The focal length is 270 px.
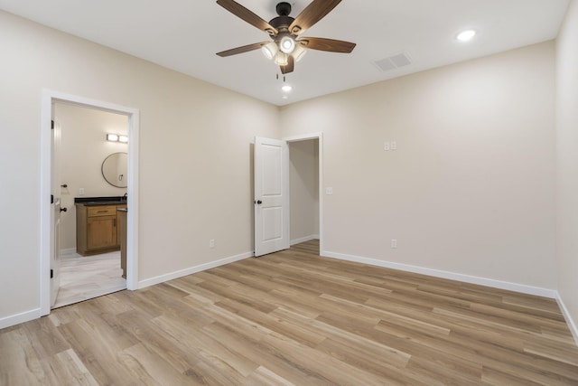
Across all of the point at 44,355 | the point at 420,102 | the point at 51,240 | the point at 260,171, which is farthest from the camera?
the point at 260,171

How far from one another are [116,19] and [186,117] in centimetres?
137

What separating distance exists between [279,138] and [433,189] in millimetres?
2922

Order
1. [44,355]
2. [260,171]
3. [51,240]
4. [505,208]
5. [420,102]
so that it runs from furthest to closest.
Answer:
[260,171]
[420,102]
[505,208]
[51,240]
[44,355]

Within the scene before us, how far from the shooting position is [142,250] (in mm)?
3254

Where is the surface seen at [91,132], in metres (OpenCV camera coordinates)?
(-3.89, -1.19, 5.23)

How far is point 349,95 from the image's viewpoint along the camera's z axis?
4371 millimetres

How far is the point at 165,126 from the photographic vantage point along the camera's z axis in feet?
11.5

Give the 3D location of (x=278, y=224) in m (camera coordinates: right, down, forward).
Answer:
(-0.20, 0.60, 5.04)

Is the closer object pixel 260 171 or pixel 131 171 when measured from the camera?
pixel 131 171

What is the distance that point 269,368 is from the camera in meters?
1.79

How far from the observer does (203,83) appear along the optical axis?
155 inches

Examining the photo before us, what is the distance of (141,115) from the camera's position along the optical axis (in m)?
3.25

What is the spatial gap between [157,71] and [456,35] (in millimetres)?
3510

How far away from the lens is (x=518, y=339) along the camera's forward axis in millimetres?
2107

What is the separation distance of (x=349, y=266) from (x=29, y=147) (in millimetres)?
4040

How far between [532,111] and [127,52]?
467 centimetres

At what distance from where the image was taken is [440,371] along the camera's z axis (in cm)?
174

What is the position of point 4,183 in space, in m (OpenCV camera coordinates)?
(-2.51, -0.08, 2.33)

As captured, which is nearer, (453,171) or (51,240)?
(51,240)

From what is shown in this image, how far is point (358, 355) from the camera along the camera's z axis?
1.92 metres

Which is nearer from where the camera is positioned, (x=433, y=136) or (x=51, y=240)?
(x=51, y=240)

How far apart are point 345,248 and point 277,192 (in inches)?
62.9
